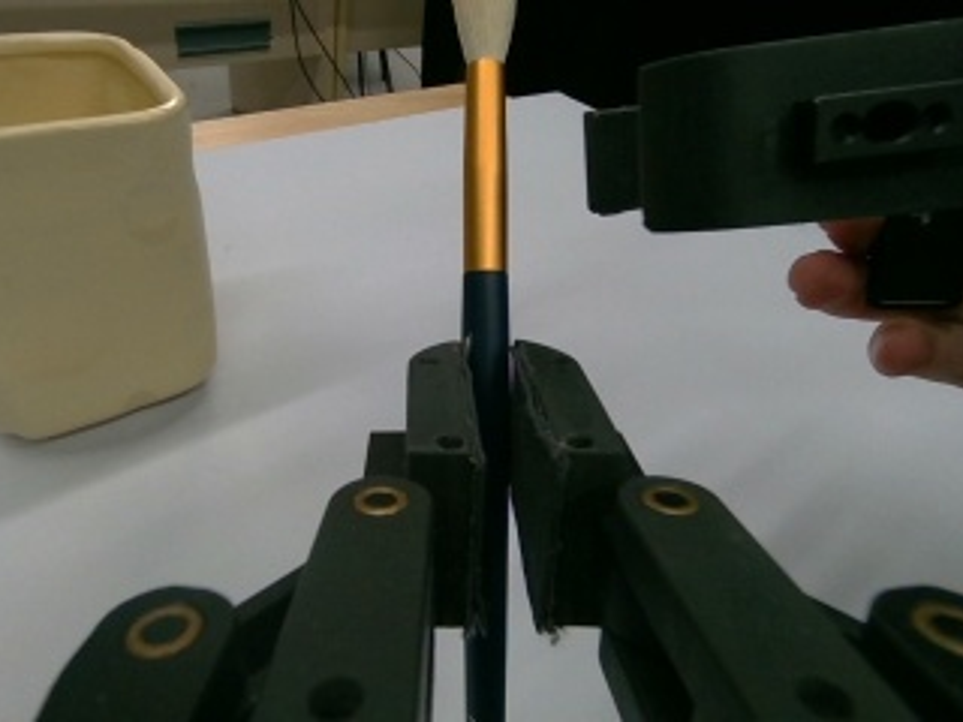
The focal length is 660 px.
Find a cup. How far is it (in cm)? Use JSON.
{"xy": [16, 133], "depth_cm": 16.0}
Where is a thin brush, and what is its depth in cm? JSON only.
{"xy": [486, 338], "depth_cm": 9.1}
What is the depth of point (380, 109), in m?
0.56
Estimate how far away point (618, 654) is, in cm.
7.1
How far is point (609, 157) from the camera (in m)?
0.15
